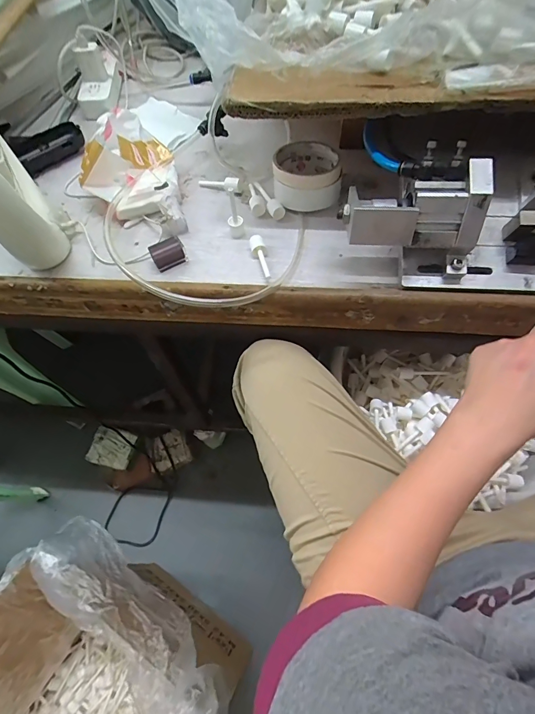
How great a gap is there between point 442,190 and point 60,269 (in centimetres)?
44.2

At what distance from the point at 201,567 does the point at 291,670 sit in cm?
85.4

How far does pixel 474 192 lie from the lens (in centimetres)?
33.6

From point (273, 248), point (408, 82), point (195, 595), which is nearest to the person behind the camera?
point (408, 82)

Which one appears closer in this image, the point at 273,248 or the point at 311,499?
the point at 311,499

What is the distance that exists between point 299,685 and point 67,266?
1.554 ft

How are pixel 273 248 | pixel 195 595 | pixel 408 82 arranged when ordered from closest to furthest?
pixel 408 82 → pixel 273 248 → pixel 195 595

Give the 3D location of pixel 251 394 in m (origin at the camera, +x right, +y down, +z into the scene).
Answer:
(-0.019, 0.043, 0.425)

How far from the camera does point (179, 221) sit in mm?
461

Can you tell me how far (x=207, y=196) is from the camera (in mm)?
513

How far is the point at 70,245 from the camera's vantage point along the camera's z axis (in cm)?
45.9

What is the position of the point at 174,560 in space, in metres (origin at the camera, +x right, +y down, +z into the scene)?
(-0.237, 0.520, 0.929)

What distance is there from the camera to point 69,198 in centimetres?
52.2

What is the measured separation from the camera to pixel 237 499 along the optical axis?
3.278 ft

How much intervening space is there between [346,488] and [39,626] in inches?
23.07

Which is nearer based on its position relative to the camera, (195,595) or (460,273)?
(460,273)

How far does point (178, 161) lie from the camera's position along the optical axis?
545 mm

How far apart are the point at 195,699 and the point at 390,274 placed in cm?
53.9

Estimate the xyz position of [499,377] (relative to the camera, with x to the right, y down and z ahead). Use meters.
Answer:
(0.184, 0.016, 0.288)

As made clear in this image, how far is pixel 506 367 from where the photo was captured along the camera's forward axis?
11.42 inches

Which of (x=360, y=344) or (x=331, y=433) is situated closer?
(x=331, y=433)

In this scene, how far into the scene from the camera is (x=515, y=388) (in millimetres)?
279

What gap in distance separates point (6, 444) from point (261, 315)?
3.333 feet
